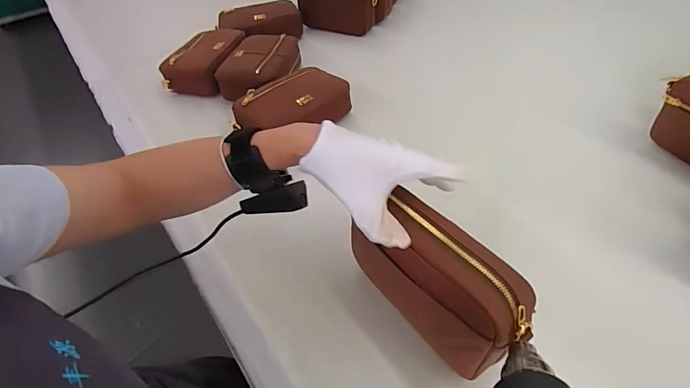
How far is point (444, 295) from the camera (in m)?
0.328
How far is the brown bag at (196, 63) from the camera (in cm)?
81.7
